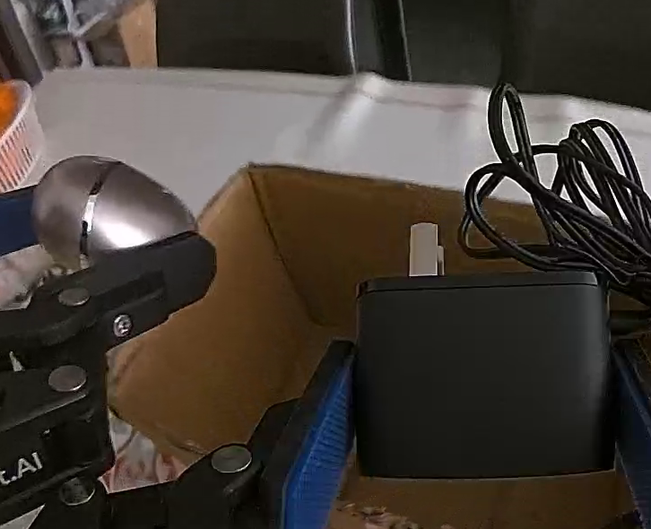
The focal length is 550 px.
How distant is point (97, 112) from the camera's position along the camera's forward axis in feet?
2.372

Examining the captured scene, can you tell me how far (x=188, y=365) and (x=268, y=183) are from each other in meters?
0.104

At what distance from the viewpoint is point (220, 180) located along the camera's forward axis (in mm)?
548

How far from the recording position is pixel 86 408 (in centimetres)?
8.5

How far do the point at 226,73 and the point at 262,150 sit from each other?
195mm

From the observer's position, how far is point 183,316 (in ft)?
0.889

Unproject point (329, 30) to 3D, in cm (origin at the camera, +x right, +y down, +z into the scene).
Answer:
(-0.6, -28.3, 63.6)

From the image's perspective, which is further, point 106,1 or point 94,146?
point 106,1

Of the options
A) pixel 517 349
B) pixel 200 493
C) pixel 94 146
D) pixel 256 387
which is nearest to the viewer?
pixel 200 493

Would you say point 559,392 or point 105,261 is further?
point 105,261

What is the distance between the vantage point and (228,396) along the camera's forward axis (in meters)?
0.315

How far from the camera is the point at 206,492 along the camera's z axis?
0.250ft

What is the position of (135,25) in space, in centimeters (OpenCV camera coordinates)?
(-71.4, -79.2, 174.4)

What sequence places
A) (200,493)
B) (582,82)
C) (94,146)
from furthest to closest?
(94,146), (582,82), (200,493)

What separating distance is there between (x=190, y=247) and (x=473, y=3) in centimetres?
236.2

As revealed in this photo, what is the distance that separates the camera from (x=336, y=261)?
32.0 cm

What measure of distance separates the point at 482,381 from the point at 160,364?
0.636ft

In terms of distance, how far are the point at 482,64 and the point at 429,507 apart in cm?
179.3

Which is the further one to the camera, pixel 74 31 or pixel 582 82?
pixel 74 31

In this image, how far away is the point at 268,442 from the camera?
0.089 metres

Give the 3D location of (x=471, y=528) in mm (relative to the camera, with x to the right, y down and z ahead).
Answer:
(74, 154, 287)

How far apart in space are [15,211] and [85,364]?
8.9 cm

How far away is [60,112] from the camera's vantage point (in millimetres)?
758
